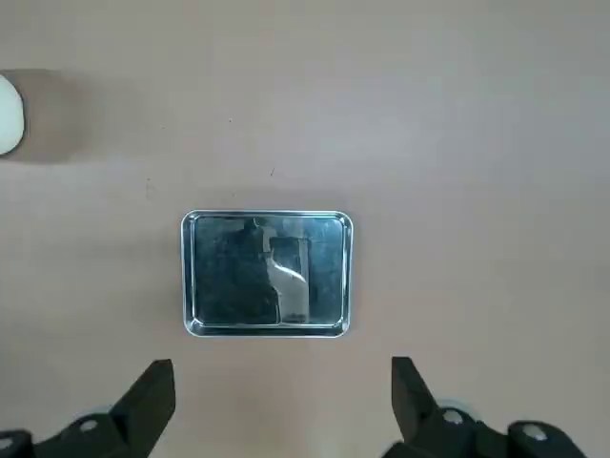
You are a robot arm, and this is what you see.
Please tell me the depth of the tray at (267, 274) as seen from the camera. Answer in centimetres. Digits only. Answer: 58.9
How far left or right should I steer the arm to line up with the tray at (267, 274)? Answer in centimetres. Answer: left 5.5
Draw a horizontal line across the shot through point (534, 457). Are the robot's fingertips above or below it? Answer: above
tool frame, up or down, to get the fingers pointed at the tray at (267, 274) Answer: down
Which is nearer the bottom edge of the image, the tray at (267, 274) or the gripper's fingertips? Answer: the gripper's fingertips
